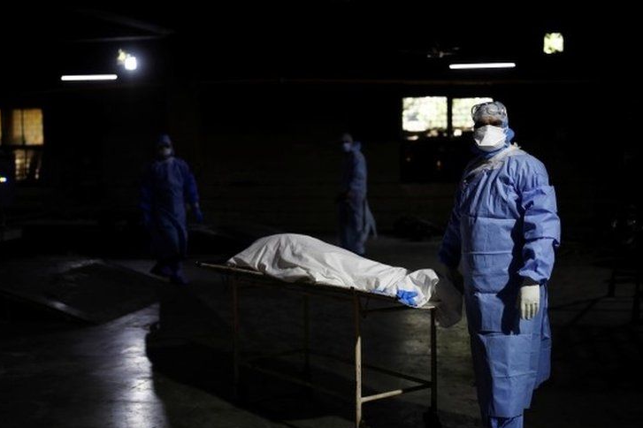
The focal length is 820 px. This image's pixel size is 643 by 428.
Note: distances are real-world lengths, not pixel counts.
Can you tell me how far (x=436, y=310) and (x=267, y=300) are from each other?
5.41 m

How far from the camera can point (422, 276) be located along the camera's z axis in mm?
4994

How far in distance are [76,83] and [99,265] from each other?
7.79m

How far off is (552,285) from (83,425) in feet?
24.0

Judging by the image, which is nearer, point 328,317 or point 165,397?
point 165,397

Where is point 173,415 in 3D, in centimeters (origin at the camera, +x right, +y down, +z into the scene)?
(-104, 142, 584)

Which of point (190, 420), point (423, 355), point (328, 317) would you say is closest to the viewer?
point (190, 420)

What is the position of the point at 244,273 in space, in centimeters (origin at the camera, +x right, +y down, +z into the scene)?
(-54, 42, 577)

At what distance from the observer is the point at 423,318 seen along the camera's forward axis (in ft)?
30.2

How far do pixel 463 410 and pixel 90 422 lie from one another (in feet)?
8.60

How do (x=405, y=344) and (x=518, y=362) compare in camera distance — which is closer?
(x=518, y=362)

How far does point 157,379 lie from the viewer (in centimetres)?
678

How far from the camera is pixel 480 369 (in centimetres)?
456

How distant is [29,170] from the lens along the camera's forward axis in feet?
61.1

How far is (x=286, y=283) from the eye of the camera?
5.47 m

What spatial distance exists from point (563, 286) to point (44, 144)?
12.3 metres

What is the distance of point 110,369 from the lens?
23.4 feet

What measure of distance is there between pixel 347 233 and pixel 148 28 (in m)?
5.74

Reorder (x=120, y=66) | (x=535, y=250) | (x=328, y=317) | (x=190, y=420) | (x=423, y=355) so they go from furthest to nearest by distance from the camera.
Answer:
(x=120, y=66) → (x=328, y=317) → (x=423, y=355) → (x=190, y=420) → (x=535, y=250)

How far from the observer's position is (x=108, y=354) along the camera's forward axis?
7625 mm

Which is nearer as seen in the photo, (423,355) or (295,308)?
(423,355)

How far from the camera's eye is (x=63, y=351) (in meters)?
7.74

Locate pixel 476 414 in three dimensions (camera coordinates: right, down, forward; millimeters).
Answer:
(1103, 1427, 5831)
